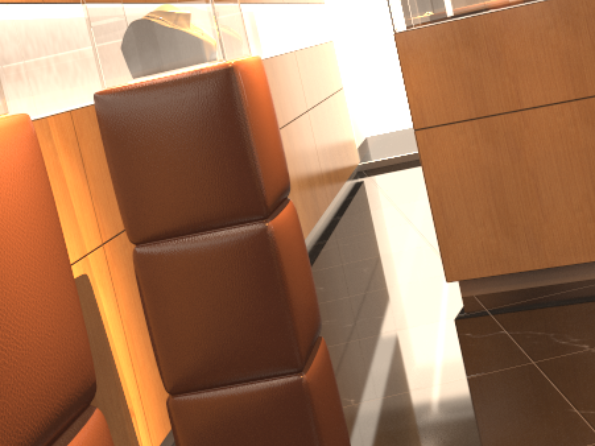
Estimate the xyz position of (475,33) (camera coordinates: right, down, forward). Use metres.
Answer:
(0.90, -0.96, 5.88)

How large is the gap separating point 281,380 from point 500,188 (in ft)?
8.84

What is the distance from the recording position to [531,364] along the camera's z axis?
16.0ft

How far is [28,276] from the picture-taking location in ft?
5.59

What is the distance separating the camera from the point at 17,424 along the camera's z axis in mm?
1602

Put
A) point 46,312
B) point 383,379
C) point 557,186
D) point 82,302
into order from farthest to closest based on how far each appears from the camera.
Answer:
point 557,186, point 383,379, point 82,302, point 46,312

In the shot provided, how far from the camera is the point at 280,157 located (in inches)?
149

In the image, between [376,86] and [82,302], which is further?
[376,86]

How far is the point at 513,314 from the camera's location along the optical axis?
5691 millimetres

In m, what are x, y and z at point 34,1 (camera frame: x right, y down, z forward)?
(-0.94, -0.79, 4.19)

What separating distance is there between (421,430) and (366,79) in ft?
27.7

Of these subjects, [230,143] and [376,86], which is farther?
[376,86]

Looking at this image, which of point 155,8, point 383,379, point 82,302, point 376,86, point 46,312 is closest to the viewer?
point 46,312

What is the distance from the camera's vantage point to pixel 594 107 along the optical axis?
577 cm

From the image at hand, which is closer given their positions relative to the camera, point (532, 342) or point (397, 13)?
point (532, 342)

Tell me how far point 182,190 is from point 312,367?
0.70 metres

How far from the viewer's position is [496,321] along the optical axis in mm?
5649

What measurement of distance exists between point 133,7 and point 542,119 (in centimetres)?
292

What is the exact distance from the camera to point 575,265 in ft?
19.8

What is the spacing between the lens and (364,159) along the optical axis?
41.6 feet

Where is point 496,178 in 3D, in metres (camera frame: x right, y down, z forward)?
(1.03, -0.23, 6.01)

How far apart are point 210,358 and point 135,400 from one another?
2.97ft

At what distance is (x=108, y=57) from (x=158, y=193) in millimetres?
440
